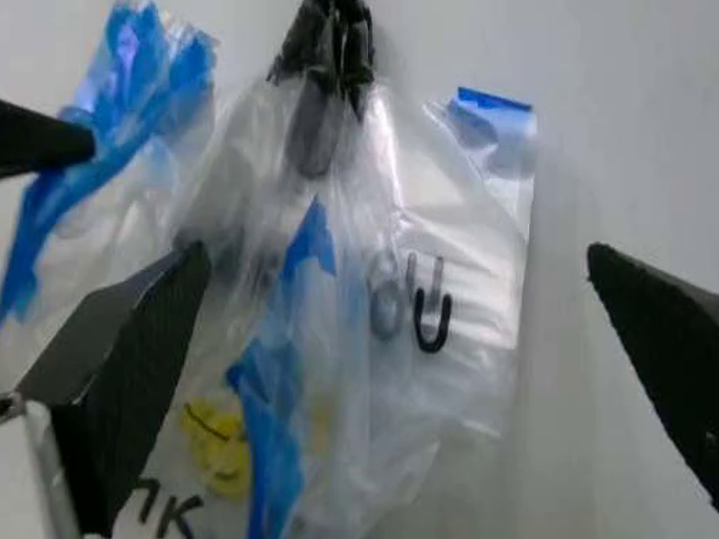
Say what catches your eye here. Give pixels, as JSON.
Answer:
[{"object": "garbage bag", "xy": [325, 317]}]

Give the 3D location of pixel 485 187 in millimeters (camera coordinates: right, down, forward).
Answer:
(82, -40, 301)

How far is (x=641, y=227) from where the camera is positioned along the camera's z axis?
29.7 centimetres

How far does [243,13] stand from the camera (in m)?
0.41

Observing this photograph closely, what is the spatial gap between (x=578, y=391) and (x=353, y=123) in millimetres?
206

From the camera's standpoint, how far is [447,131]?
0.33m

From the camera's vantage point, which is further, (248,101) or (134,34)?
(248,101)

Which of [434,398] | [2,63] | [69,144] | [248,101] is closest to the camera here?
[69,144]

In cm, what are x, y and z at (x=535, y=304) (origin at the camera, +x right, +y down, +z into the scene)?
(12.0, 1.8, 31.9)

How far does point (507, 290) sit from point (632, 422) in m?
0.11

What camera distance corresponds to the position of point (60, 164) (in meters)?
0.17

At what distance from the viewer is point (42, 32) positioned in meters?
0.52

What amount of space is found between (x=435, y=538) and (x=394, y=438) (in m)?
0.05

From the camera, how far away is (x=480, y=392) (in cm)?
27.1

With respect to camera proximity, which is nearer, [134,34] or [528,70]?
[134,34]

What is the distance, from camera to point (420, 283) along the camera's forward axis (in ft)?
0.97

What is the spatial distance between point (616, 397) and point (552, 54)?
0.18 metres

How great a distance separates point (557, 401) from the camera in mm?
312
